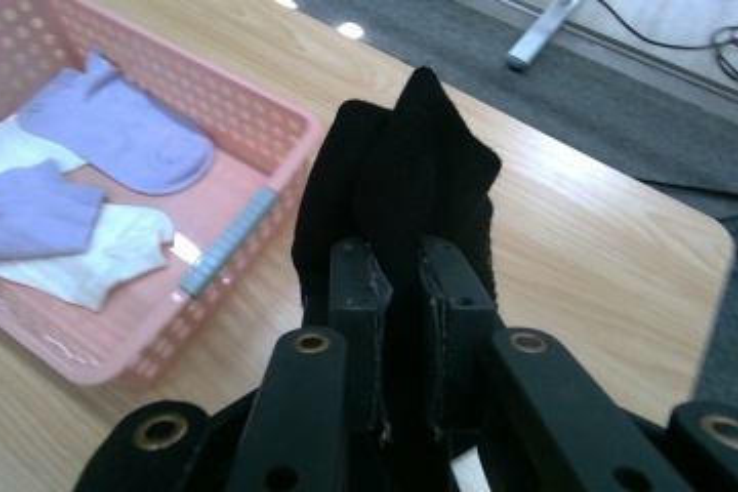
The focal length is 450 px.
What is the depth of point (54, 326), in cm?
31.0
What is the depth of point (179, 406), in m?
0.06
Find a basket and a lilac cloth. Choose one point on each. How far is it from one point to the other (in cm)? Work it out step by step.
Basket: pixel (218, 214), depth ≈ 35.6 cm
Lilac cloth: pixel (91, 111), depth ≈ 39.0 cm
Difference across the image ≈ 15.4 cm
Depth difference = 39.0 - 35.6 = 3.4 cm
Distance = sqrt(difference across the image^2 + depth difference^2) = sqrt(15.4^2 + 3.4^2) = 15.8 cm
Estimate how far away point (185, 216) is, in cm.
35.4
